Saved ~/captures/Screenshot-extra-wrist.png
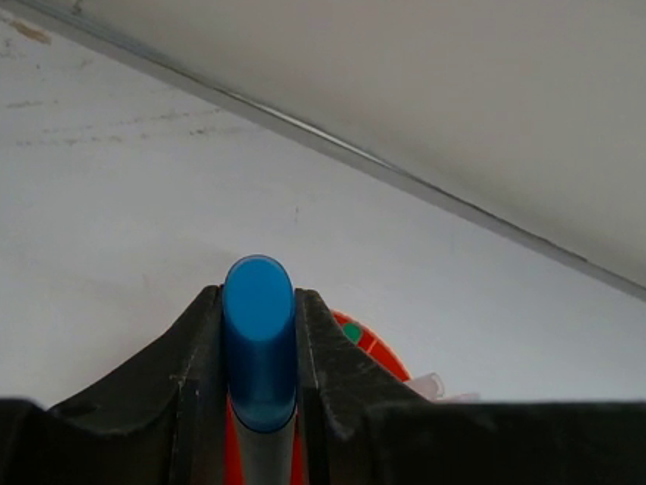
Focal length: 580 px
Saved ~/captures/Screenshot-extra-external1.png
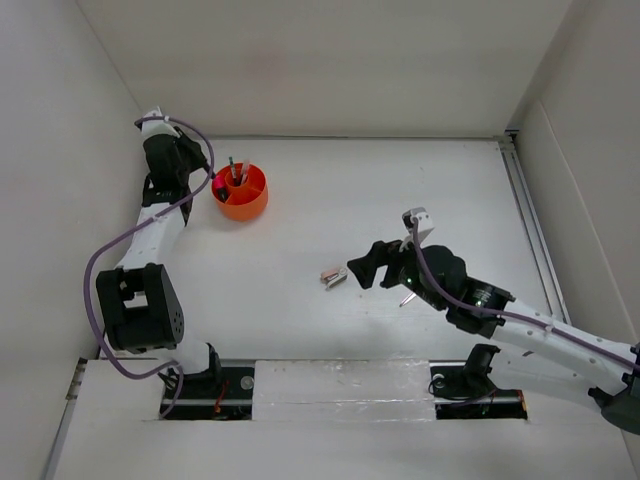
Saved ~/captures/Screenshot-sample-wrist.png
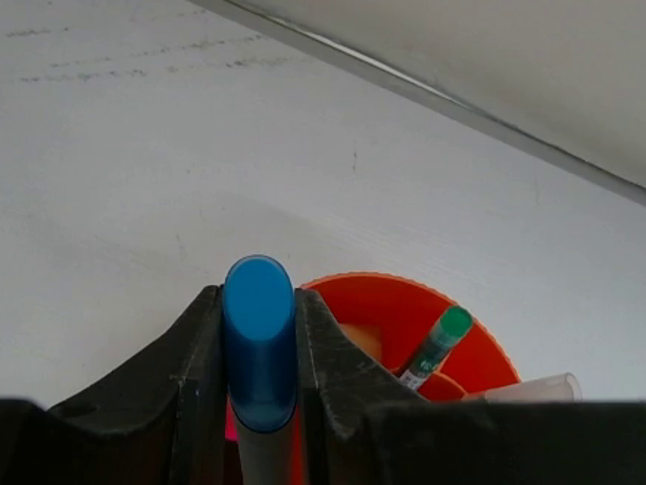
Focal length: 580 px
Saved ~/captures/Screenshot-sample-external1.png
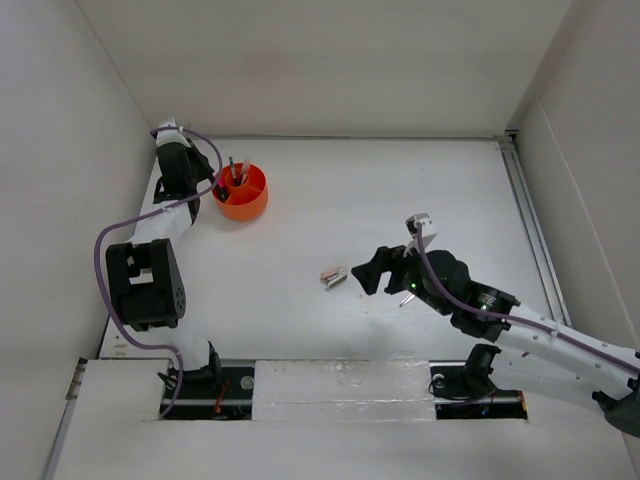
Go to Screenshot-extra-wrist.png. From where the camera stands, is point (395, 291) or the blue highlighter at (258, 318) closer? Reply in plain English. The blue highlighter at (258, 318).
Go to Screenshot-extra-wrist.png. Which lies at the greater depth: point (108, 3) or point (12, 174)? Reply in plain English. Point (108, 3) is deeper.
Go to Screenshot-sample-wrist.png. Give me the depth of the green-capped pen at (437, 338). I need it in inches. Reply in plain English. Somewhere near 7.4 in.
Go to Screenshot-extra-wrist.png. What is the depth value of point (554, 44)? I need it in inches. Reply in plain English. Looks like 15.5 in.
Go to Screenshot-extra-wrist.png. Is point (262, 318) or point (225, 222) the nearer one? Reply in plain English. Point (262, 318) is closer to the camera.
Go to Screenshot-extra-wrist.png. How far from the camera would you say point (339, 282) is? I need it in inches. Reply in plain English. About 17.5 in.
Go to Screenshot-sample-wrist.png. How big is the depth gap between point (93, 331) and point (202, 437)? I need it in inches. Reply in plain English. Estimated 8.2 in.
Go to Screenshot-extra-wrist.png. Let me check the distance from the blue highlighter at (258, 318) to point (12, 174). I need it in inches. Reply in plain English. Best guess: 12.6 in.
